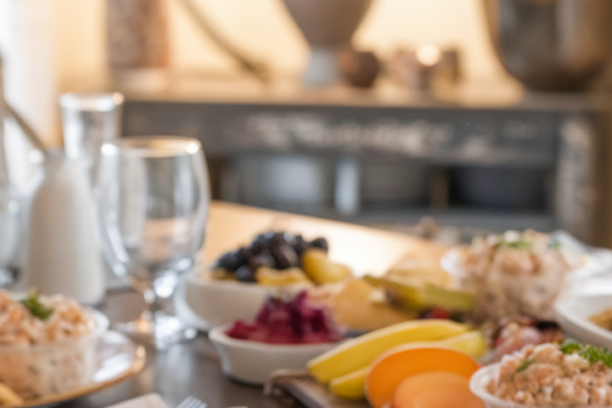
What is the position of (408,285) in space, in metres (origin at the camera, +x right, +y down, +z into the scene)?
(0.12, 0.09, 1.38)

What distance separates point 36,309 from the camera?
1184mm

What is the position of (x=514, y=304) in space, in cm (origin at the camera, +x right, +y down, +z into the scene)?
(24, 11, 138)

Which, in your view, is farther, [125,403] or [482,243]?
[482,243]

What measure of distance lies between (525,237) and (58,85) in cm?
267

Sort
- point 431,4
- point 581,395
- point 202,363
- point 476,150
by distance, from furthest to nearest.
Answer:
1. point 431,4
2. point 476,150
3. point 202,363
4. point 581,395

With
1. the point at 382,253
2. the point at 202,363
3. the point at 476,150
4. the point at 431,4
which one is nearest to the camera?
the point at 202,363

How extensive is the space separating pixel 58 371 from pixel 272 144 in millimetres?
2192

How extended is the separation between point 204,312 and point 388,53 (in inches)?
94.5

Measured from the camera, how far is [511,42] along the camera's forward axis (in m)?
3.23

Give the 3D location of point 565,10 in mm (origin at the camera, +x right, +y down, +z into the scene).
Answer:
(672, -501, 3163)

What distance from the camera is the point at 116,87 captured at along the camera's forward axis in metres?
3.49

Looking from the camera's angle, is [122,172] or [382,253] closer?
[122,172]

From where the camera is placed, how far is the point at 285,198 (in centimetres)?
341

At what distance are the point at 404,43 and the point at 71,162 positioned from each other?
2.38 metres

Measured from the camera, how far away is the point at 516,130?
3195 mm

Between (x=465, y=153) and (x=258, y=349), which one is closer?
(x=258, y=349)

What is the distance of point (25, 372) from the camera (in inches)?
45.5

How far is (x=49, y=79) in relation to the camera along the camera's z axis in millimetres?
3610

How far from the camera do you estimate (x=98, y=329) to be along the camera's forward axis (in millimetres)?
1201

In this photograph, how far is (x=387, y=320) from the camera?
140 centimetres

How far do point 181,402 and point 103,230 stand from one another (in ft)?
0.98

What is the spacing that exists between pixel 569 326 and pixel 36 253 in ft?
2.24
